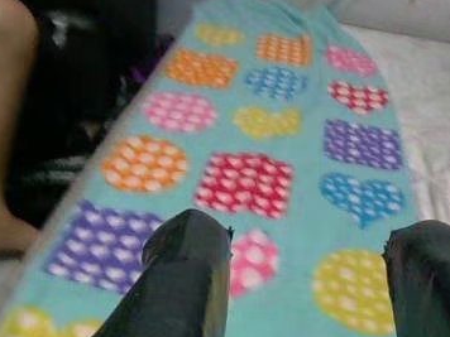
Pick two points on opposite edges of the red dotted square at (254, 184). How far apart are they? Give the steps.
Physical span ≈ 12.7 cm
Edges: (203, 178), (289, 189)
Span in the image = √((289 − 203)² + (189 − 178)²) = 87 px
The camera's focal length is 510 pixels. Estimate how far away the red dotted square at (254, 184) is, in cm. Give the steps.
Distance from the camera = focal length × physical span ÷ span in the image = 510 × 12.7 ÷ 87 = 74.4 cm
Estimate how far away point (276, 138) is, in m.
0.853
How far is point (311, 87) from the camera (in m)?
1.008
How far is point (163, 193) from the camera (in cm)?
70.5
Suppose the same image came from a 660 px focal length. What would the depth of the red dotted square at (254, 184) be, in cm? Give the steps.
Distance from the camera = focal length × physical span ÷ span in the image = 660 × 12.7 ÷ 87 = 96.3 cm
